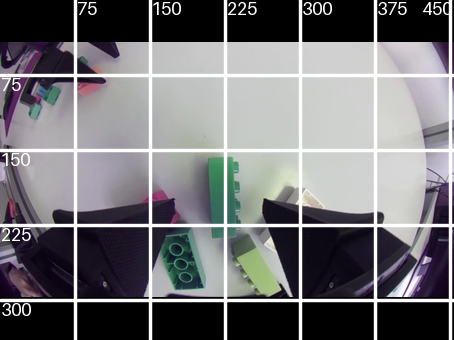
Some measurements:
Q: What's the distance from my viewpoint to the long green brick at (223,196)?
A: Around 11.8 centimetres.
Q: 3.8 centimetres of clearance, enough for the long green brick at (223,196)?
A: Yep.
